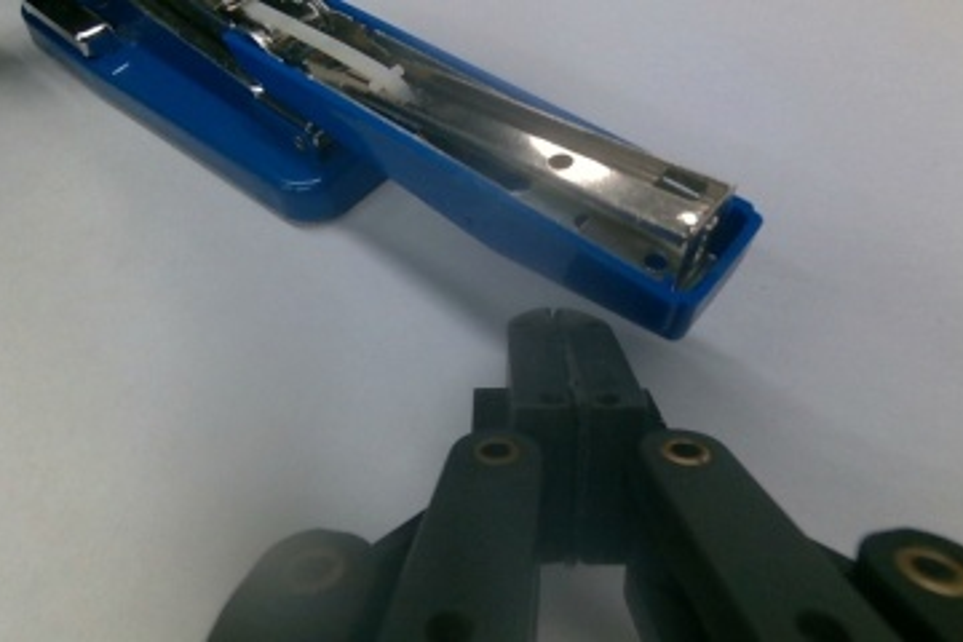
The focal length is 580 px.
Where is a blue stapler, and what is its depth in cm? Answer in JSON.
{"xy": [316, 102], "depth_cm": 11.7}
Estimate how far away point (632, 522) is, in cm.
7.3
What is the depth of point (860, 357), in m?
0.117
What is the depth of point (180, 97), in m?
0.145
